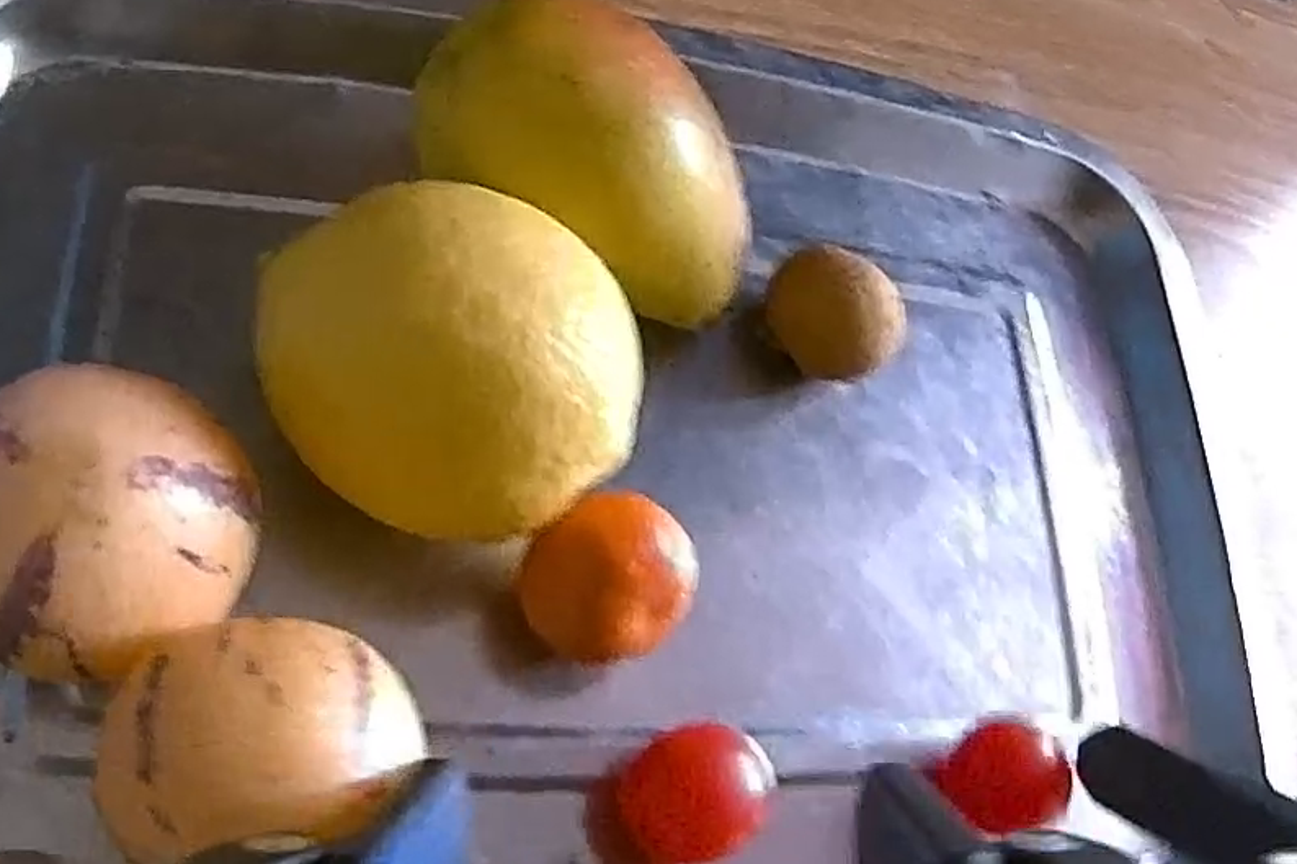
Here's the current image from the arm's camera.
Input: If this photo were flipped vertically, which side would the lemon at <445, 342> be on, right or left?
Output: left
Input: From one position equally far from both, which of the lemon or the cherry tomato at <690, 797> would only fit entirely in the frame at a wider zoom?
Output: the lemon
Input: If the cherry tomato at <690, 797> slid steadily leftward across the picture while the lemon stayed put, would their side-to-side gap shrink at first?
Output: yes
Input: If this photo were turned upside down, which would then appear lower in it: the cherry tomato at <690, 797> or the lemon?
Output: the lemon
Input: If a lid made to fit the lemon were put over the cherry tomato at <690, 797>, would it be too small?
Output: no
